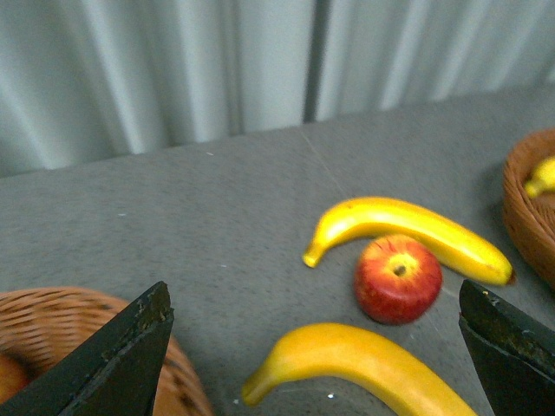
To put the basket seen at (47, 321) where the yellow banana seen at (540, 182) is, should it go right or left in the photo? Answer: Right
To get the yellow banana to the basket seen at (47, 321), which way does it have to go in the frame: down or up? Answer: Down
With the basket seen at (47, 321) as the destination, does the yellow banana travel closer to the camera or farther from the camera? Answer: Closer
